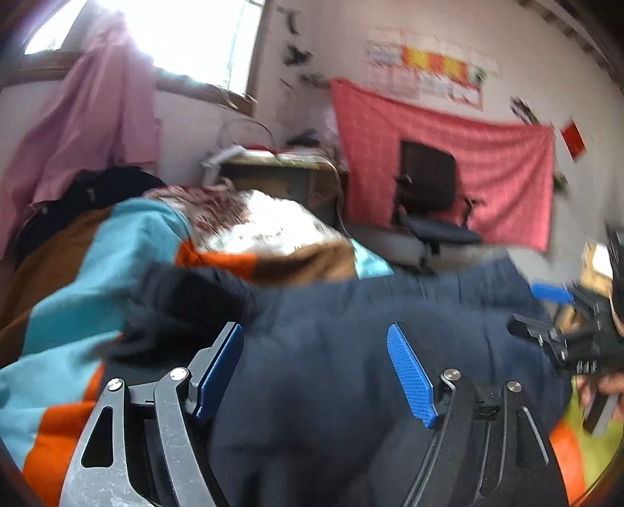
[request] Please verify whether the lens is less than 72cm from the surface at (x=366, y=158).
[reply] No.
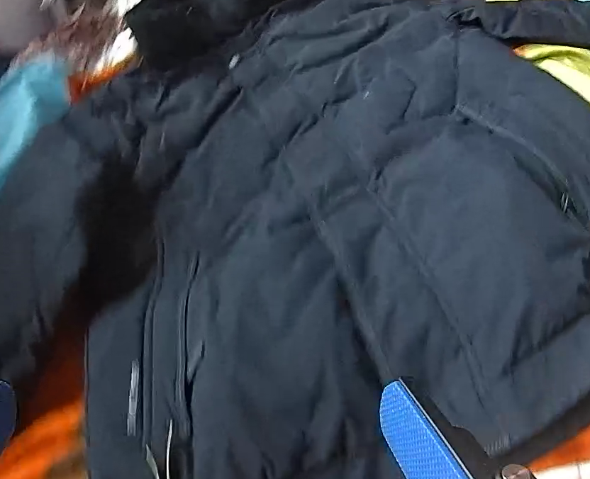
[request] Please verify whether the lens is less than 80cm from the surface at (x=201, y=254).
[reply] Yes.
